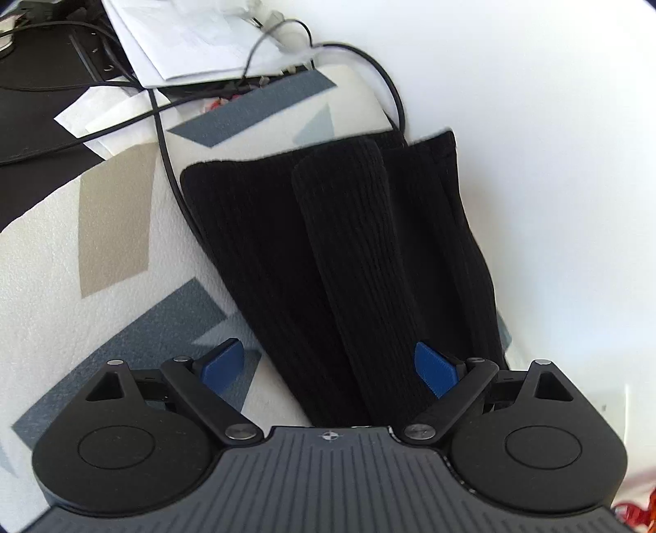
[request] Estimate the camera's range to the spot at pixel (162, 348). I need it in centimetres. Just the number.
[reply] 12.7
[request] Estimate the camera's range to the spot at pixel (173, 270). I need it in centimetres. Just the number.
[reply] 14.2
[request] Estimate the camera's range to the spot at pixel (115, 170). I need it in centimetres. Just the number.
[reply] 13.3
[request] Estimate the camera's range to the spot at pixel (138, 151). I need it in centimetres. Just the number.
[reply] 14.4
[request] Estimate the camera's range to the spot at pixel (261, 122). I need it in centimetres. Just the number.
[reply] 19.5
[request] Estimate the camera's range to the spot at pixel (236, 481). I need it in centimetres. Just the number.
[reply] 4.4
